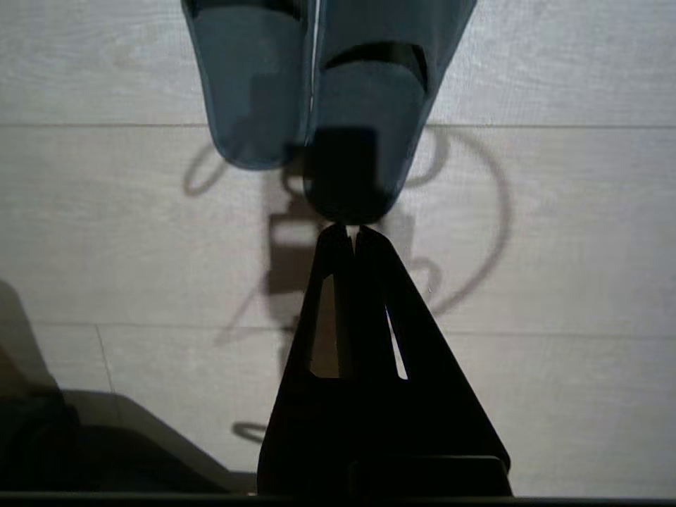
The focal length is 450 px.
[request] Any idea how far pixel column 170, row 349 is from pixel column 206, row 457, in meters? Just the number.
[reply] 0.153
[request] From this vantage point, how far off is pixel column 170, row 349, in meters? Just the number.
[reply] 0.454
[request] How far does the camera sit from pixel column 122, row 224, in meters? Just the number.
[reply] 0.396
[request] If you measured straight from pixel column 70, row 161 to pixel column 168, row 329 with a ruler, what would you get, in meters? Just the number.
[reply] 0.178
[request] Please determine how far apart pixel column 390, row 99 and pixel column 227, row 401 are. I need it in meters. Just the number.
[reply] 0.346
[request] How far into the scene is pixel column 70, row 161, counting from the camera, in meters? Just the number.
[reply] 0.371
